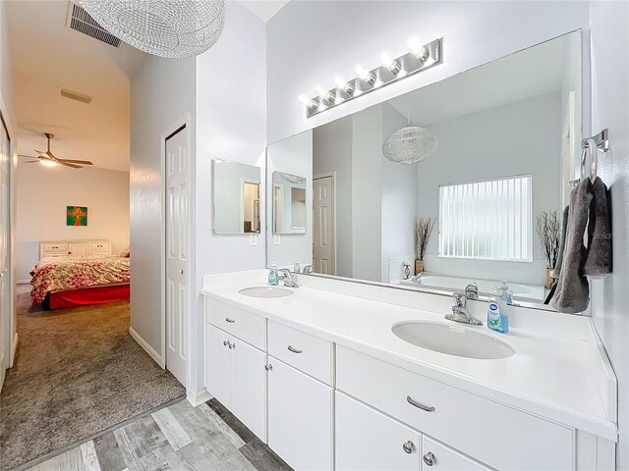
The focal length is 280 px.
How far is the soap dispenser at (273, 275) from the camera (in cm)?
213.3
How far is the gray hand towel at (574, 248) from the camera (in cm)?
73.2
